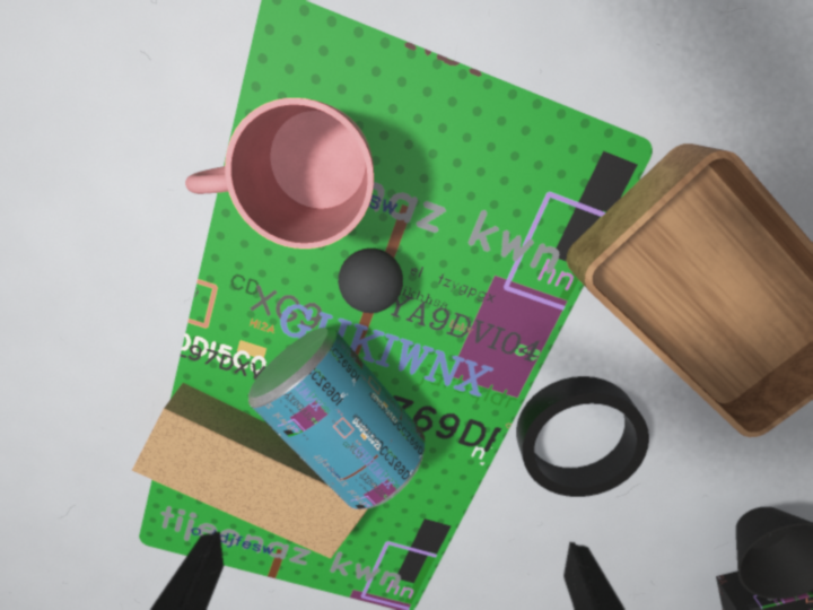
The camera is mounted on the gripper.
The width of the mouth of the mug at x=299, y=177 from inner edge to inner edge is 3 inches.
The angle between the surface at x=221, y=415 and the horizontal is 90 degrees.
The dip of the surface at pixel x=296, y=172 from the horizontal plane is 0 degrees.
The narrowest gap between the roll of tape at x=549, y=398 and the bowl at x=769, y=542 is 4 inches.
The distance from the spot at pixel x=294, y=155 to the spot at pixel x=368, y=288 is 4 inches.
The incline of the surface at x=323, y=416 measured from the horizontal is 16 degrees.
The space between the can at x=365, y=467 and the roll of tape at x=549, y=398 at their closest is 3 inches.
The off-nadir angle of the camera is 22 degrees.
